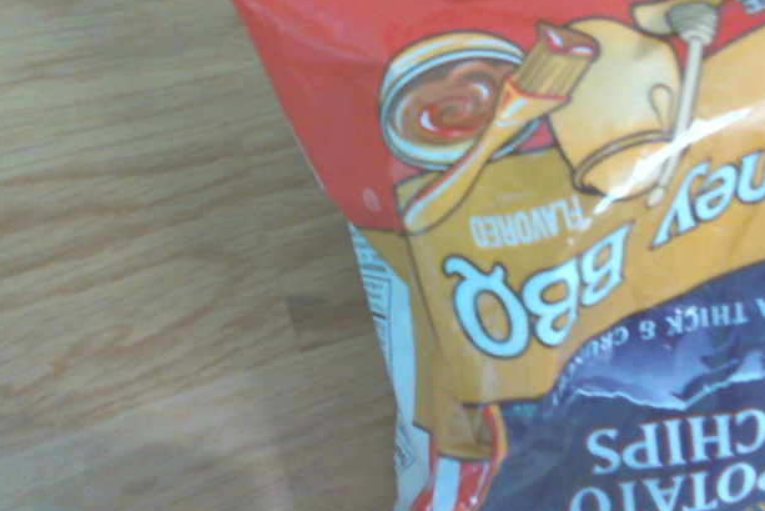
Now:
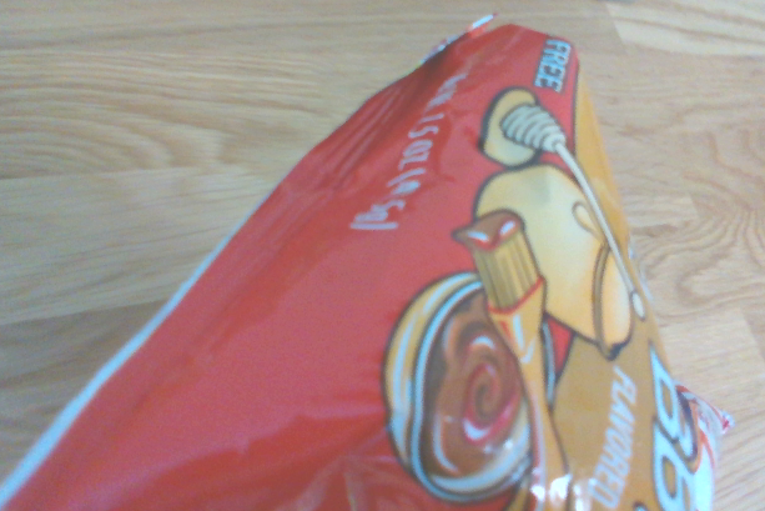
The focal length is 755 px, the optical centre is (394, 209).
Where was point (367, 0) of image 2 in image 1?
out of view
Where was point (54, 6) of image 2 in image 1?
out of view
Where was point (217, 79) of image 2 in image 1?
out of view
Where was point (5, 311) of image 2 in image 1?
out of view
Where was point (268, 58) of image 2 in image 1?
out of view
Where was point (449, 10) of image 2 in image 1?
out of view
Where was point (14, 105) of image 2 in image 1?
out of view
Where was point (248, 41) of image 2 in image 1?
out of view
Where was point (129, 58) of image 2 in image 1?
out of view
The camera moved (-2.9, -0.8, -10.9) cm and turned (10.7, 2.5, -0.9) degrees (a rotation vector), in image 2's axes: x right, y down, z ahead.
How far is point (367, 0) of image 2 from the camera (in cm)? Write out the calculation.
Match in image 1: out of view, so can't triangulate
Estimated depth ~ 35.0 cm
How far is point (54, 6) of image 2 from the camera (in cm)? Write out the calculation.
Match in image 1: out of view, so can't triangulate
Estimated depth ~ 28.3 cm
